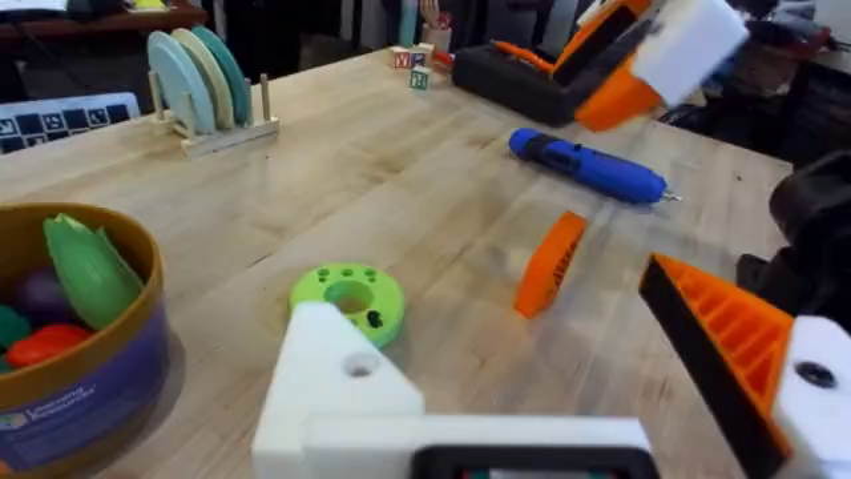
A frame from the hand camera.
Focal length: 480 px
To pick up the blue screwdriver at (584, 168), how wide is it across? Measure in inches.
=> Roughly 1.8 inches.
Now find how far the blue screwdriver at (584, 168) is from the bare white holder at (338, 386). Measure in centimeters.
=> Roughly 57.5 centimeters.
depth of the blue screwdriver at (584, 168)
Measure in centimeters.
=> Roughly 61.8 centimeters.
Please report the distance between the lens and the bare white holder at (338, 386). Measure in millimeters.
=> Roughly 104 millimeters.
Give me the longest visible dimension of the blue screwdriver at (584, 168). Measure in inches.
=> Roughly 8.2 inches.
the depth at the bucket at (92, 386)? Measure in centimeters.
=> Roughly 22.9 centimeters.
